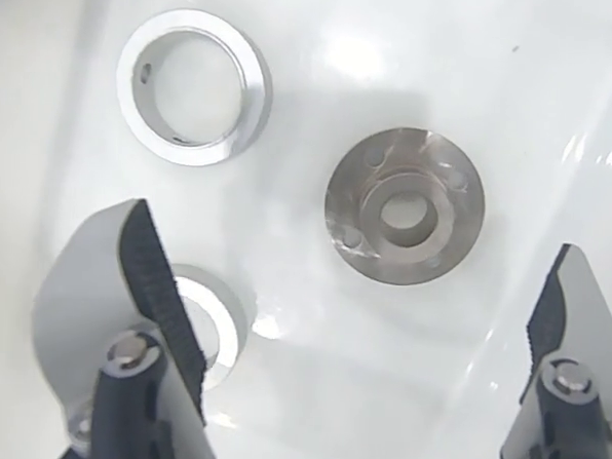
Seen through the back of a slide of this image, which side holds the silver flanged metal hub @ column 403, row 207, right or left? left
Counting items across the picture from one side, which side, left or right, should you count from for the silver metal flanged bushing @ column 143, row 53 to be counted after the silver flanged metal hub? right
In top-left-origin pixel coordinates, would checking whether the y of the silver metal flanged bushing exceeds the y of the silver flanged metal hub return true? no
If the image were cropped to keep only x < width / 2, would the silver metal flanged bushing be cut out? no
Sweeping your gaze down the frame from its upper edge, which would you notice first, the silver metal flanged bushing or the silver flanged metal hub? the silver metal flanged bushing
